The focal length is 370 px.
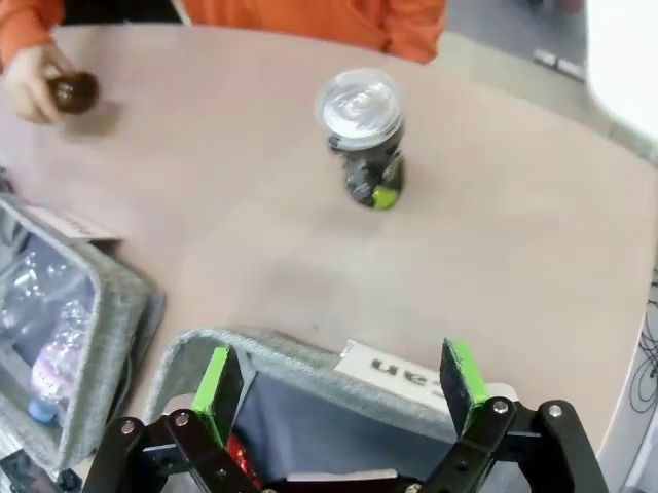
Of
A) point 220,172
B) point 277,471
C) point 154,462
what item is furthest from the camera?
point 220,172

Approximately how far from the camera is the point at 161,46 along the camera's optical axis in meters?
0.44

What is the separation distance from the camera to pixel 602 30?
1.172 ft

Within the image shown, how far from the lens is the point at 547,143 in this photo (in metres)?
0.33

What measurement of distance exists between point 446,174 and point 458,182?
13mm

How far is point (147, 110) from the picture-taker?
0.41 metres

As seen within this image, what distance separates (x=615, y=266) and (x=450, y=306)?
177 mm

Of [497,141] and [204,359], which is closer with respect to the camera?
[204,359]

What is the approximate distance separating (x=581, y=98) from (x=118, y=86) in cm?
169.0

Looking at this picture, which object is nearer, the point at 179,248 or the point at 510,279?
the point at 510,279

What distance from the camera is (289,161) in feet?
1.18

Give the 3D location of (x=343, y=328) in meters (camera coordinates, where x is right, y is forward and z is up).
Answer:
(0.012, 0.313, -0.063)

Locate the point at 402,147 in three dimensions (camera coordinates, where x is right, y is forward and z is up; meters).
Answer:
(0.070, 0.346, 0.104)

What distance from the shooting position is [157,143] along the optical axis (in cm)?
39.5

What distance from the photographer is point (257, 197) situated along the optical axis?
355 mm

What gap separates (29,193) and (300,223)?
43.5 centimetres

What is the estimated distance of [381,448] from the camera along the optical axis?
0.901 feet
